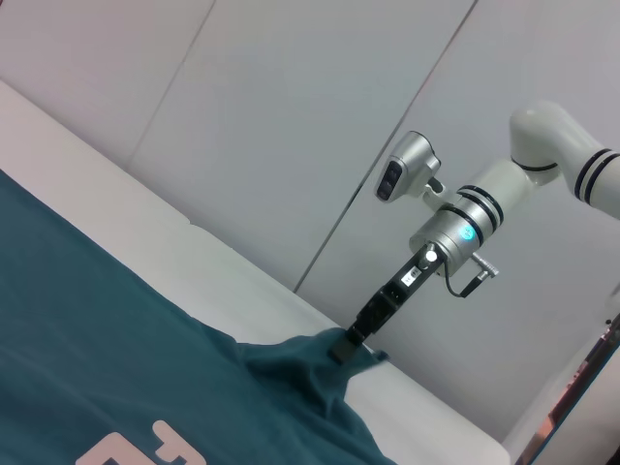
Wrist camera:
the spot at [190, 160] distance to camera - 102.4 cm.
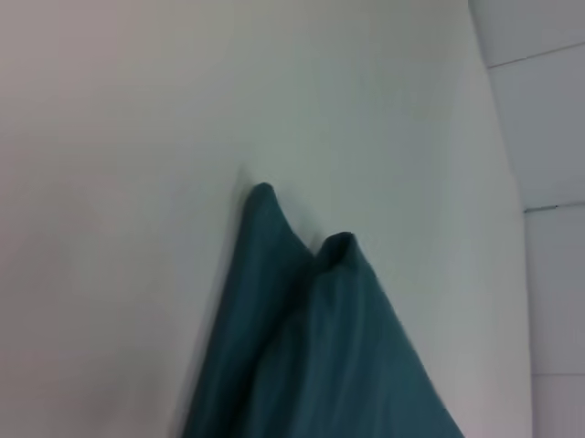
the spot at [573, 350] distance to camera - 101.7 cm.
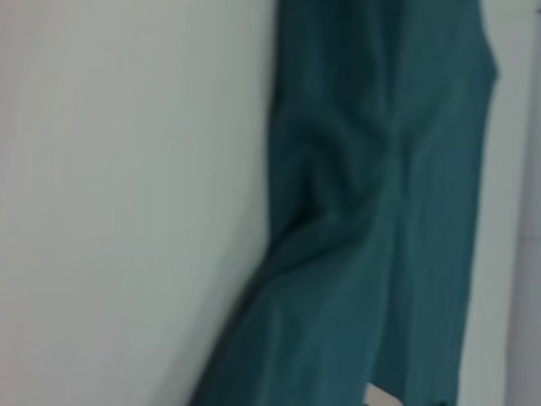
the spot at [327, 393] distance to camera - 32.8 cm.
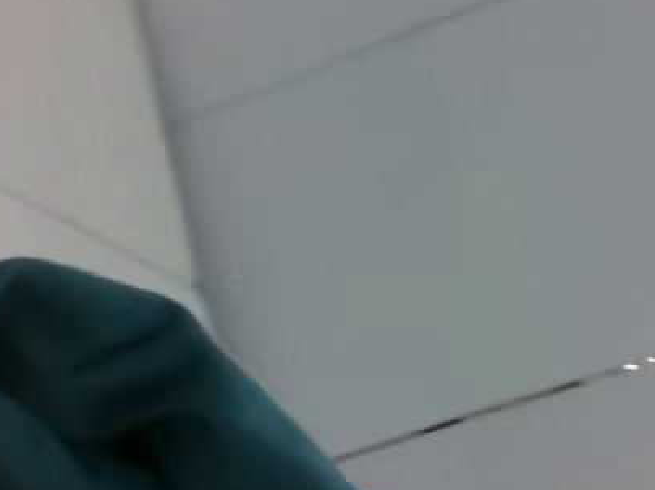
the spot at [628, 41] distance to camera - 93.5 cm.
